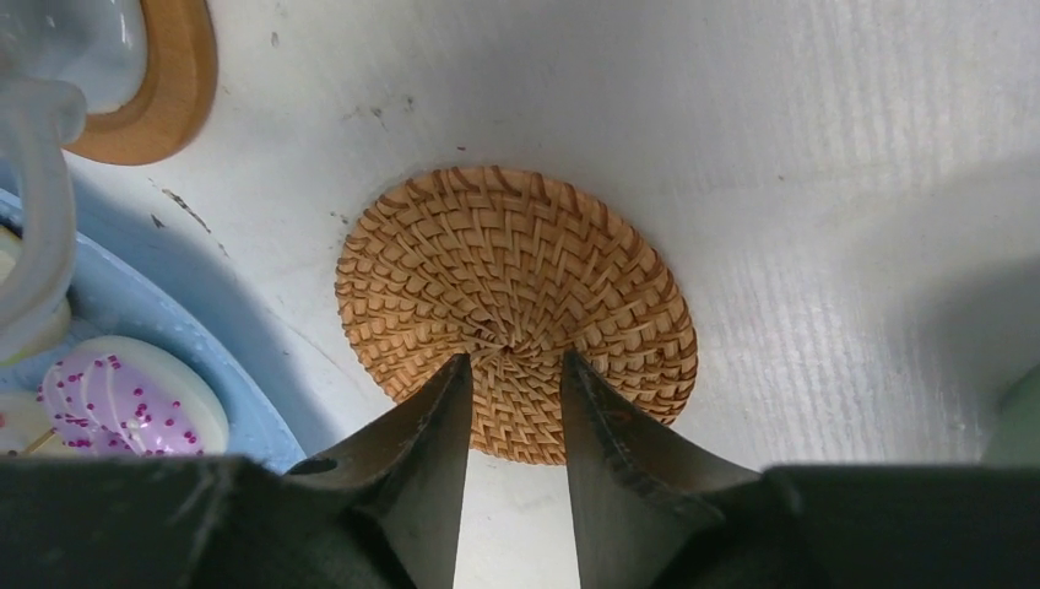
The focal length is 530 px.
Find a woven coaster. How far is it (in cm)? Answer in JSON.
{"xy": [496, 269], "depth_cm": 13.9}
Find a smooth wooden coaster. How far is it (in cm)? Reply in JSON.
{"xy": [135, 135], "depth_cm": 14.4}
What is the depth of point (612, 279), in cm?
13.2
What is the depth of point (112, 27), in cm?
12.1
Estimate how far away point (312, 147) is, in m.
0.139
